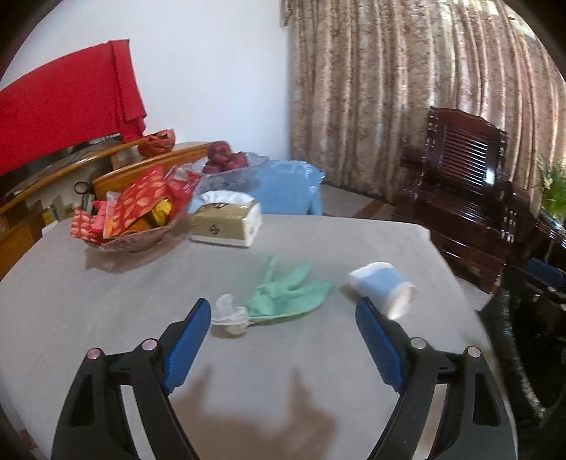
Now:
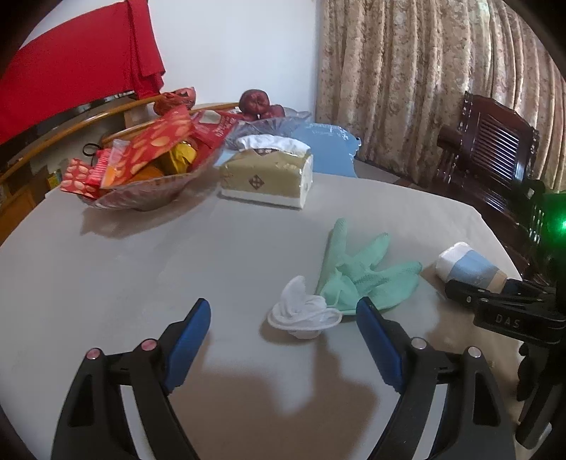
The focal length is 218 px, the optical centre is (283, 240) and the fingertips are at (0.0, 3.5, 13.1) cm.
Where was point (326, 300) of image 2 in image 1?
[247, 309]
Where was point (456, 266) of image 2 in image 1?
[363, 282]
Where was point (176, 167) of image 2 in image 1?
[157, 220]
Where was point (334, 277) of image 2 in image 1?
[255, 295]
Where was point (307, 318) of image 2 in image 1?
[229, 318]
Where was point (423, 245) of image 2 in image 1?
[345, 266]
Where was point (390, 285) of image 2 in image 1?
[300, 299]
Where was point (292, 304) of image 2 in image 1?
[223, 311]
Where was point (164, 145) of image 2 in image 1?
[147, 205]
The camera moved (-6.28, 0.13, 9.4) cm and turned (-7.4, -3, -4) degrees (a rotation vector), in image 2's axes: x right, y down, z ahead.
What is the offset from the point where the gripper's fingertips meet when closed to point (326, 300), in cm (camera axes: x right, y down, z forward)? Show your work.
Same point in image 1: (247, 309)
Lens distortion: too large to triangulate
Estimated depth ≈ 14.8 cm
Right of the camera ≈ 3.1 cm
Down from the camera ≈ 4.2 cm
From the fingertips = (right, down, depth) - fingertips = (3.1, 4.2, 14.8) - (0.0, 3.5, 13.1) = (3.1, 0.7, 1.7) cm
Between the fingers? maybe
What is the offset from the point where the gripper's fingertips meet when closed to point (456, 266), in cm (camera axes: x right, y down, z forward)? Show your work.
Same point in image 1: (363, 282)
Lens distortion: too large to triangulate
Estimated depth ≈ 16.1 cm
Right of the camera ≈ 16.9 cm
Down from the camera ≈ 2.5 cm
From the fingertips = (right, down, depth) - fingertips = (16.9, 2.5, 16.1) - (0.0, 3.5, 13.1) = (16.9, -1.0, 3.0) cm
Between the fingers? no
